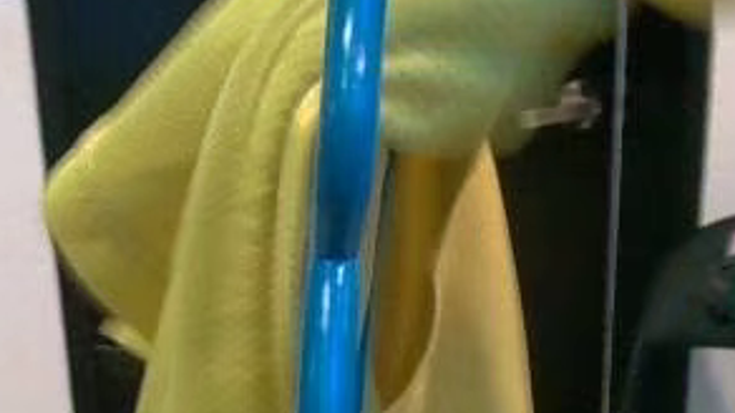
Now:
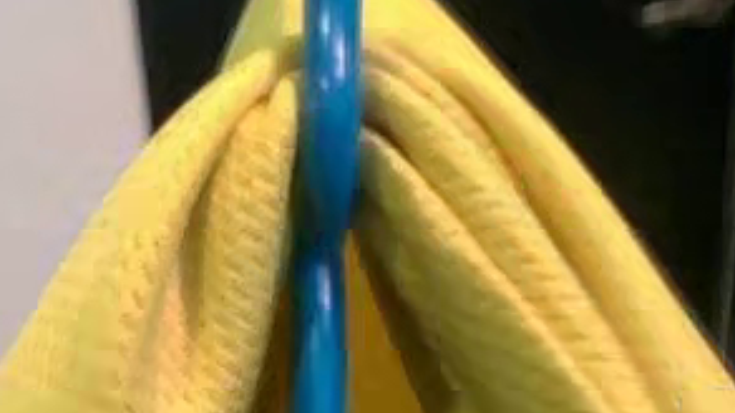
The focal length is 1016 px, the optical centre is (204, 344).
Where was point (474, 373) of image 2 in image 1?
moved
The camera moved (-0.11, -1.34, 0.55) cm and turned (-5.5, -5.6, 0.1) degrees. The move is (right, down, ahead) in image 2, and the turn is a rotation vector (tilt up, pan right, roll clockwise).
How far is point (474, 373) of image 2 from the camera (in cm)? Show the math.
In image 1: it moved, so can't triangulate
Estimated depth ≈ 8.0 cm
